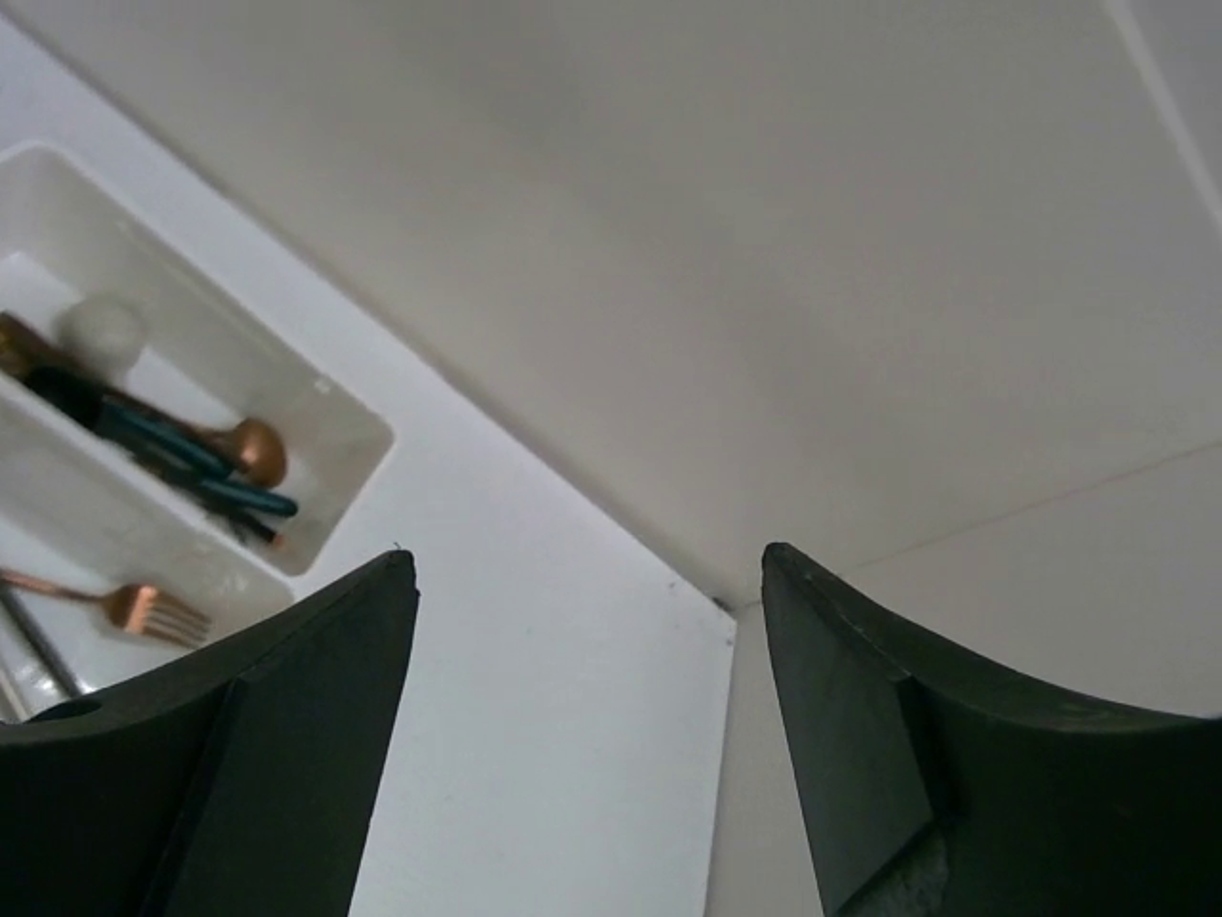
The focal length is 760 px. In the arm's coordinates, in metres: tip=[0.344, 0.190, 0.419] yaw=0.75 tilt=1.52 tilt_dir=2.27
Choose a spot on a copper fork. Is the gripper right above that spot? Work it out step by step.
Copper fork: at (138, 610)
Spot straight below the gripper: (71, 831)
Error right in the image ~ -0.012 m (measured in the arm's xy plane; from this camera angle, the point appears right of the landing spot)
Error up in the image ~ 0.110 m
Image right, in the arm's axes = (cos(yaw), sin(yaw)) = (cos(0.75), sin(0.75)) = (0.732, 0.682)
Image up, in the arm's axes = (-sin(yaw), cos(yaw)) = (-0.682, 0.732)
Move = error right * image right + error up * image up = -0.012 * (0.732, 0.682) + 0.110 * (-0.682, 0.732) = (-0.084, 0.072) m
Goal = tip + move = (0.344, 0.190) + (-0.084, 0.072) = (0.260, 0.262) m
Distance to move = sqrt((-0.084)**2 + 0.072**2) = 0.111 m
Lined up (within 0.02 m)? 0.111 >= 0.02, so no
